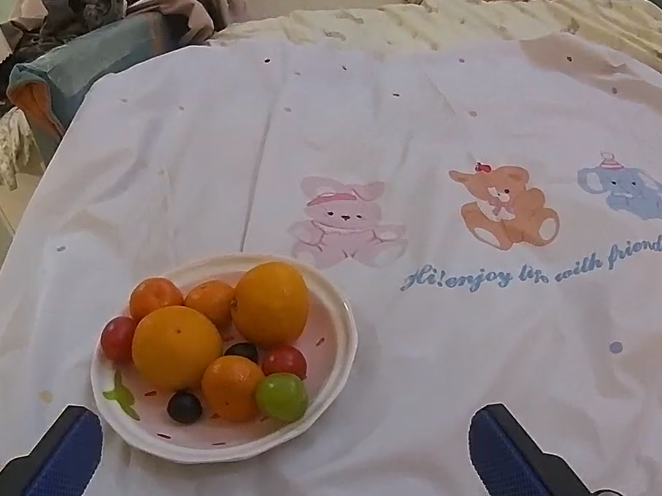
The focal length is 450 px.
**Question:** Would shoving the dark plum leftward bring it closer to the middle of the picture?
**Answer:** No.

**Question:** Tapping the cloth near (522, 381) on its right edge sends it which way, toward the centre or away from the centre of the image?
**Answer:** Toward the centre.

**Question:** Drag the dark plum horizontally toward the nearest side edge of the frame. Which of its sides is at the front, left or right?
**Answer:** Left.

